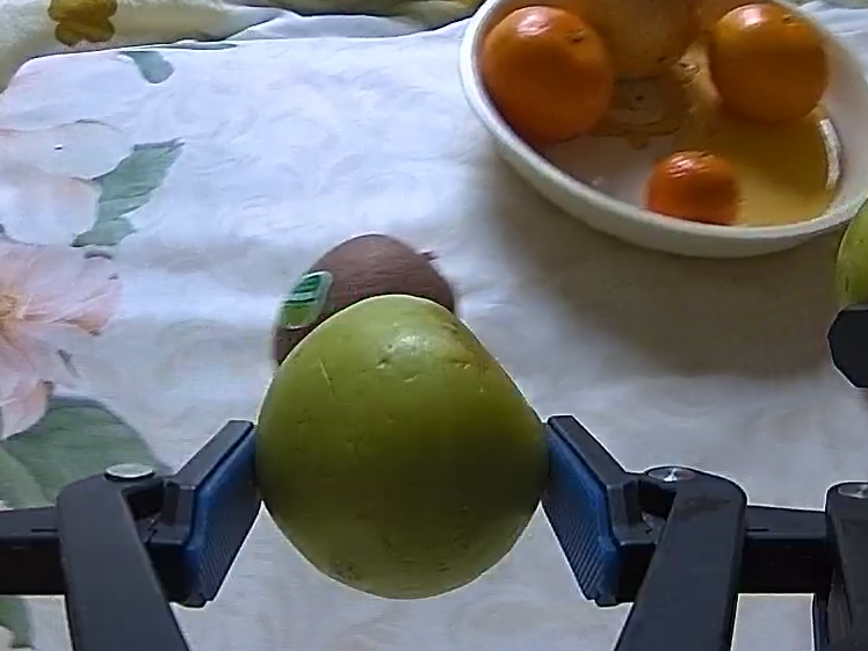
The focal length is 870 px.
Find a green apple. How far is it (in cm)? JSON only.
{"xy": [399, 455], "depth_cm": 11.7}
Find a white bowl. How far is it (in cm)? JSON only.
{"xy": [612, 209], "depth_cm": 29.7}
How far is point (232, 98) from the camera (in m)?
0.40
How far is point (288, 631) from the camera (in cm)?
23.0
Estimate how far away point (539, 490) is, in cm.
12.8
